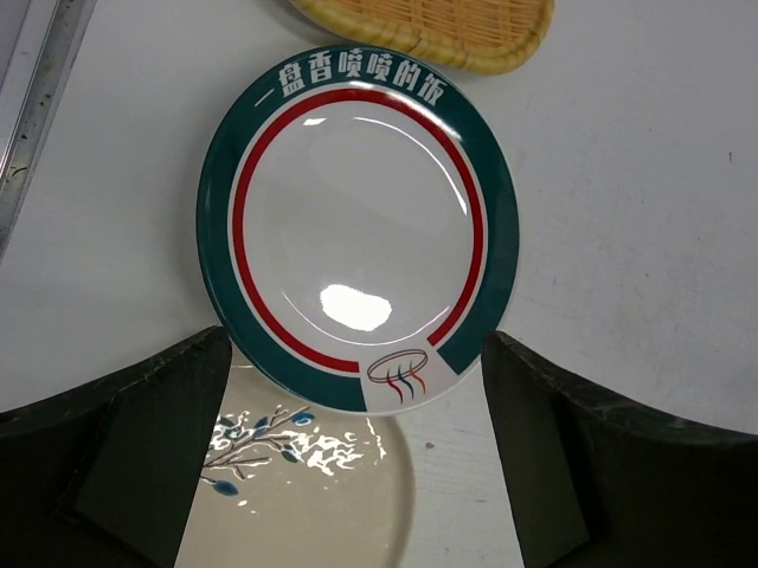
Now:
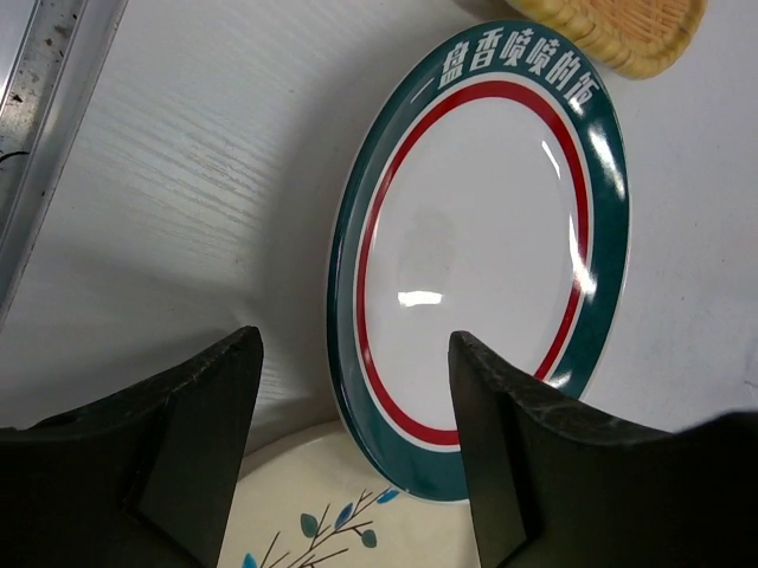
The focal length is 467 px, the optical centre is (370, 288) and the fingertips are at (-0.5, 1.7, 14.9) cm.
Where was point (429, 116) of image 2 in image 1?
[282, 118]
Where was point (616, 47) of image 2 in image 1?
[450, 53]
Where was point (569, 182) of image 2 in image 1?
[448, 163]
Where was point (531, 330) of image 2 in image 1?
[437, 289]
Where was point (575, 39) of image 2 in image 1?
[407, 51]
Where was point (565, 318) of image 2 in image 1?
[470, 275]
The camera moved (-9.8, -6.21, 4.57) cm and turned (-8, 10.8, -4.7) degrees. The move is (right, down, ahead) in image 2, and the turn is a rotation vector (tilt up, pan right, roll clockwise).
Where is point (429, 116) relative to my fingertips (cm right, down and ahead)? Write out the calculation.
Same point in image 1: (282, 118)
Lens distortion: small
Without the rotation = (282, 118) rotated by (8, -10.8, 4.7) degrees = (196, 16)
Shift in x = 196 − 429 = -233 px
Pixels from centre = 196 − 370 = -174 px
Depth = (focal length × move right − pixels from centre × move ahead) / shift = (467 × (-9.8) − (-174) × 4.57) / (-233) = (-4576.6 − (-795.18)) / (-233) = -3781.42 / (-233) = 16.2 cm
Right of the camera = (x − centre x) × depth / focal length = (429 − 370) × 16.2 / 467 = 2.0 cm
Down from the camera = (y − centre y) × depth / focal length = (116 − 288) × 16.2 / 467 = -6.0 cm
From the fingertips = (right, down, depth) − fingertips = (2.0, -6.0, 16.2) − (-0.5, 1.7, 14.9) = (2.5, -7.7, 1.3) cm
Between the fingers? no
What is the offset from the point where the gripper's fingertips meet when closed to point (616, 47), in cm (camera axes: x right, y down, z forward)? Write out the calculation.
Same point in image 1: (450, 53)
Lens distortion: small
Without the rotation = (450, 53) rotated by (8, -10.8, 4.7) degrees = (387, -25)
Shift in x = 387 − 616 = -229 px
Pixels from centre = 387 − 370 = 17 px
Depth = (focal length × move right − pixels from centre × move ahead) / shift = (467 × (-9.8) − 17 × 4.57) / (-229) = (-4576.6 − 77.69) / (-229) = -4654.29 / (-229) = 20.3 cm
Right of the camera ≈ 10.9 cm
Down from the camera ≈ -10.6 cm
From the fingertips = (right, down, depth) − fingertips = (10.9, -10.6, 20.3) − (-0.5, 1.7, 14.9) = (11.4, -12.3, 5.4) cm
Between the fingers? no
